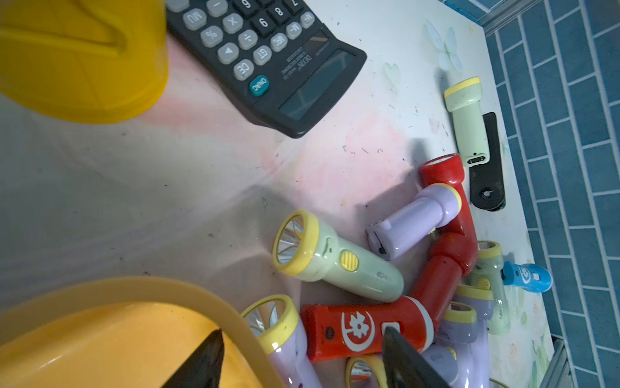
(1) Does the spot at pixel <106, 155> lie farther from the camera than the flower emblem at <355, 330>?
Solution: no
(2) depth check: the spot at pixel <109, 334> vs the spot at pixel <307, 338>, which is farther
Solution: the spot at pixel <307, 338>
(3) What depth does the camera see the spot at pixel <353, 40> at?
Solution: around 25.5 centimeters
